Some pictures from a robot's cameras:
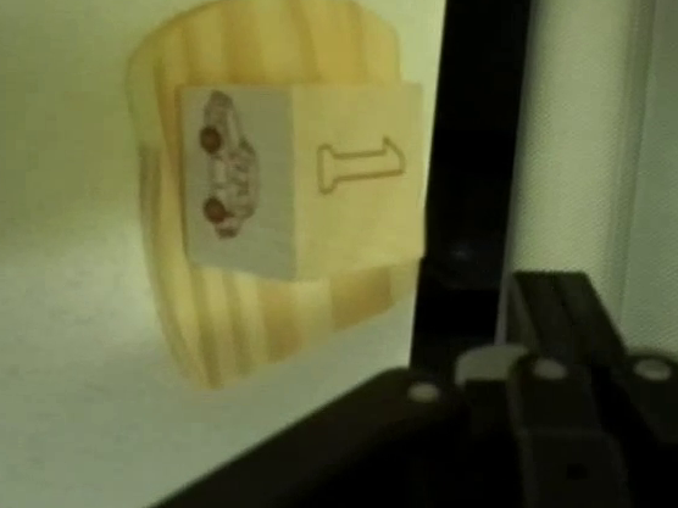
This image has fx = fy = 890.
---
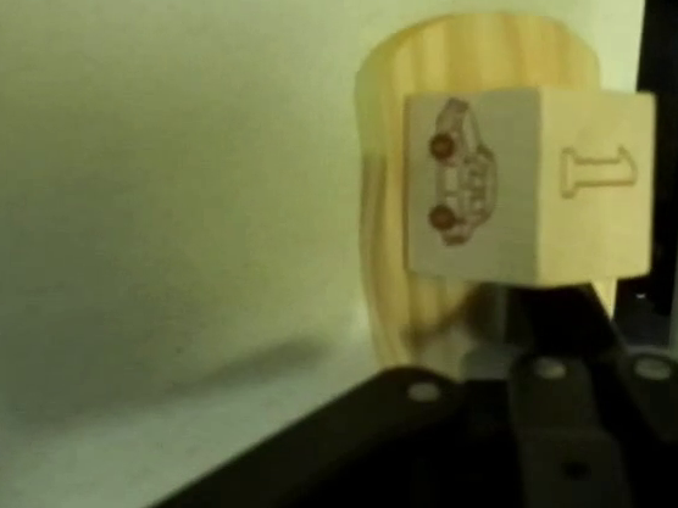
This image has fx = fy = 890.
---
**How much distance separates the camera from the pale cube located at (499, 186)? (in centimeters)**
About 14.5 cm

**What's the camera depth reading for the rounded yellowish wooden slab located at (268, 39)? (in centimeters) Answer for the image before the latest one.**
About 16.9 cm

